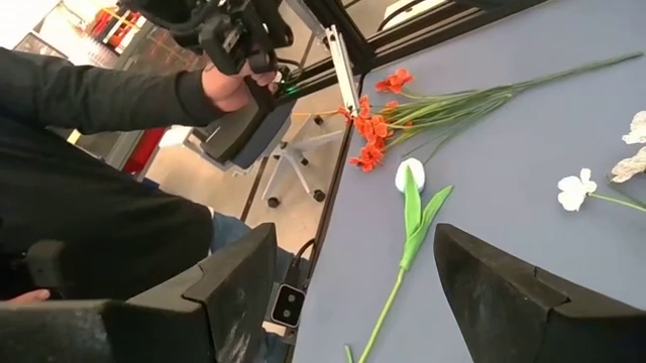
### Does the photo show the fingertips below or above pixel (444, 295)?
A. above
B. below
A. above

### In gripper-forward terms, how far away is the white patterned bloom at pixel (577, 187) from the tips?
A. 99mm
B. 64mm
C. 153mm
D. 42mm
C. 153mm

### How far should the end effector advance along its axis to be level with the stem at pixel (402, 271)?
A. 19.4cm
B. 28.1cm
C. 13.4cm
A. 19.4cm

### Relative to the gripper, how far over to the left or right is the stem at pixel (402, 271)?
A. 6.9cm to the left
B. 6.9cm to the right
B. 6.9cm to the right

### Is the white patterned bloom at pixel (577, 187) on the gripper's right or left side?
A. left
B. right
B. right

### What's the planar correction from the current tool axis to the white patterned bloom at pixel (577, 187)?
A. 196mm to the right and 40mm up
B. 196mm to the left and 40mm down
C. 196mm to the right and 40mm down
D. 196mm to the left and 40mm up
C. 196mm to the right and 40mm down

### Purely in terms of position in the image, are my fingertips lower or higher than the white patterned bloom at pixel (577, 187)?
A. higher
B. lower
B. lower

